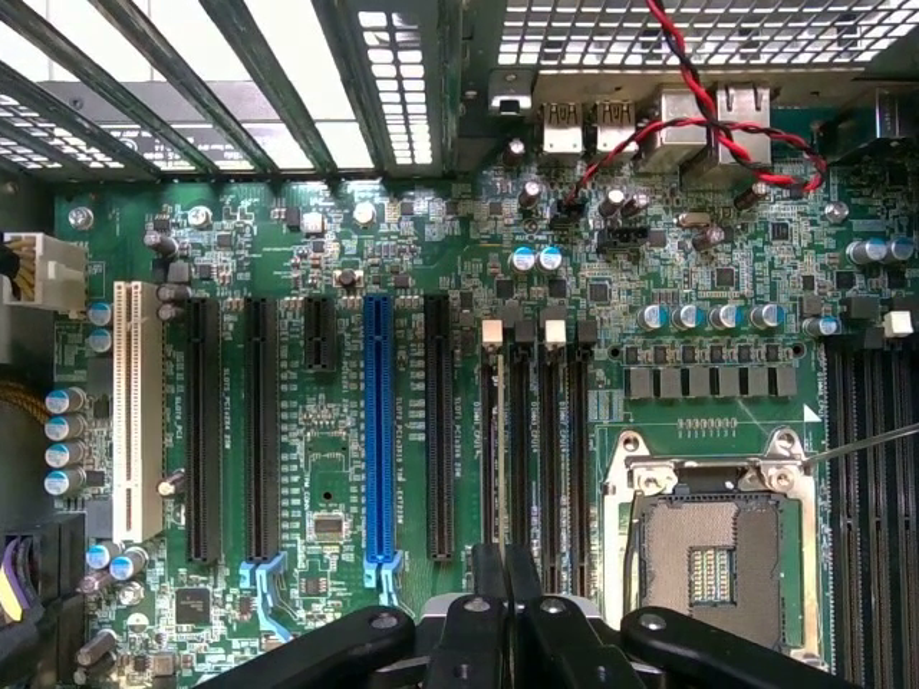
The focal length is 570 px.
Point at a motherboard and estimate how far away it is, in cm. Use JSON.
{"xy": [349, 383], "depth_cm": 19.9}
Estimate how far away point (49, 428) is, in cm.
18.8
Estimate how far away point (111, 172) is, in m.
0.190
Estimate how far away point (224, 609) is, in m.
0.196
